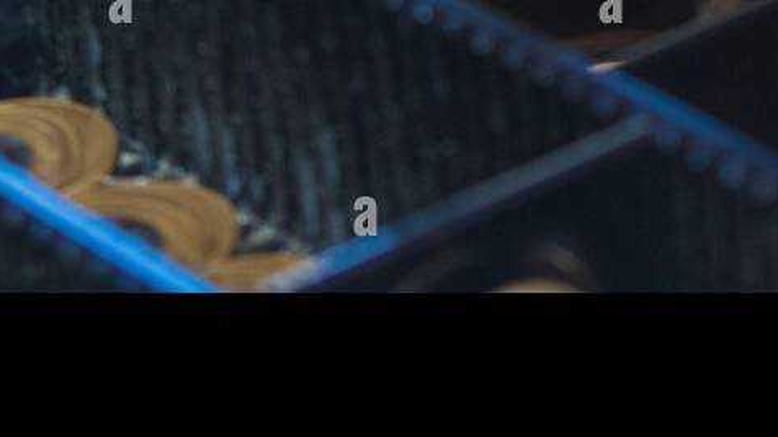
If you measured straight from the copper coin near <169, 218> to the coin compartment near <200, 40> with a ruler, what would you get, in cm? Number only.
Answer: 2
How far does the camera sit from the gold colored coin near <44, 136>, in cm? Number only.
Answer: 50
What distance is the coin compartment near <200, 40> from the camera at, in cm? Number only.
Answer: 49
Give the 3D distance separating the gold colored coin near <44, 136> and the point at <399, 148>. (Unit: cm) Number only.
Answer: 6
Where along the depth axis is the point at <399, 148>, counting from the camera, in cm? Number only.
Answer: 46
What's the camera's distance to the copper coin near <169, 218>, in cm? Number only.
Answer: 48
